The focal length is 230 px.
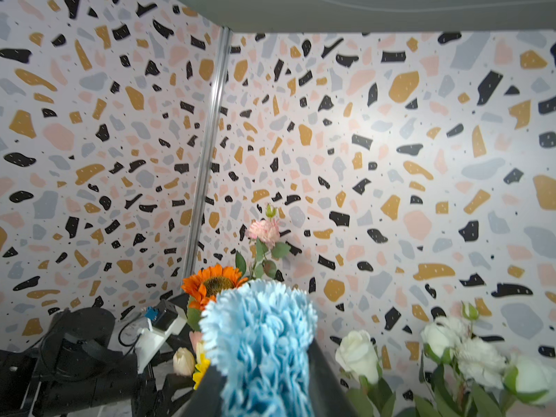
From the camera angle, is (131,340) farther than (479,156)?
No

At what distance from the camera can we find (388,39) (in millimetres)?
550

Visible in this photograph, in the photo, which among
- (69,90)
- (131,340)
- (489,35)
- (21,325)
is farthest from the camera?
(21,325)

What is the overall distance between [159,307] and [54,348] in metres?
0.123

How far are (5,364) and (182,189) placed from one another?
0.637 m

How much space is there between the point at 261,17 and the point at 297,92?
203 millimetres

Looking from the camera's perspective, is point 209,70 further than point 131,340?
Yes

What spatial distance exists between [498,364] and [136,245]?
0.926m

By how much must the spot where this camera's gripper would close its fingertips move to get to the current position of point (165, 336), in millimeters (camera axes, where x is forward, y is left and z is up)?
(258, 171, -133)

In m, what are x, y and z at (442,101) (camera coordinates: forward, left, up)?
(0.505, -0.345, 0.211)

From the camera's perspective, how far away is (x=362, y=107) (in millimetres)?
589

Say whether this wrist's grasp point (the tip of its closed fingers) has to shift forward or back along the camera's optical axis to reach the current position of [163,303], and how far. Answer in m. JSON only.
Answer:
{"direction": "forward", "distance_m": 0.271}

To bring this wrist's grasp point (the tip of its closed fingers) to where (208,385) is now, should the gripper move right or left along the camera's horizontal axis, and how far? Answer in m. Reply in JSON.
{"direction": "left", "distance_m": 0.016}

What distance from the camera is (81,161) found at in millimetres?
590

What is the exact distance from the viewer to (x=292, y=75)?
2.236 ft

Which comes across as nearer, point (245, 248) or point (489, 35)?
point (489, 35)

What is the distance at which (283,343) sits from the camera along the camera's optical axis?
0.072m

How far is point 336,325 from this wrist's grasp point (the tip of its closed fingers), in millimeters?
642

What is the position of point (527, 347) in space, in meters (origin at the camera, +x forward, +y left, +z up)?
(0.455, -0.463, -0.241)

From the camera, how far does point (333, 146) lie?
2.080 ft

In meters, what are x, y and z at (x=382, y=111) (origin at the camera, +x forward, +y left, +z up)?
(0.567, -0.249, 0.216)

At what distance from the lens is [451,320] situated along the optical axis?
470 millimetres

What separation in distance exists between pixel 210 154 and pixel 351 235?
569 millimetres

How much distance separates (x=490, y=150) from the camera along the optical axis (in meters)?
0.469

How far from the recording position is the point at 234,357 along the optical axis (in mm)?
70

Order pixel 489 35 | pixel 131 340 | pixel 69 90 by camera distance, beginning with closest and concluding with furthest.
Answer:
1. pixel 131 340
2. pixel 489 35
3. pixel 69 90

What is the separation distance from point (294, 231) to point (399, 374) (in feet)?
1.370
